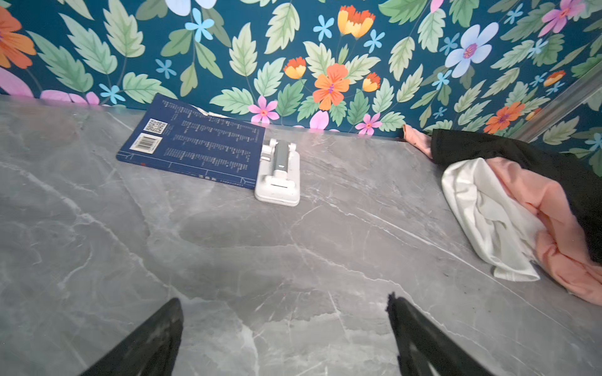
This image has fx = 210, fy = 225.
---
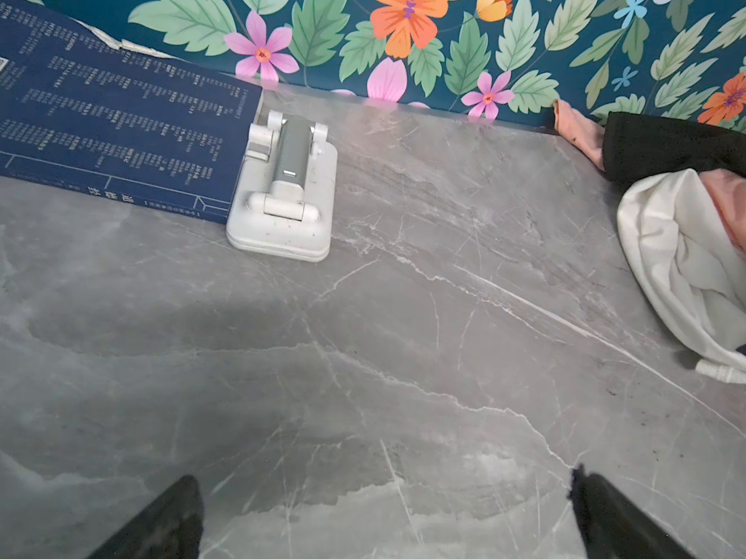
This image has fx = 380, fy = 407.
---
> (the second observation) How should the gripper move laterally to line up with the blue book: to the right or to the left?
left
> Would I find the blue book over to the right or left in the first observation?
left
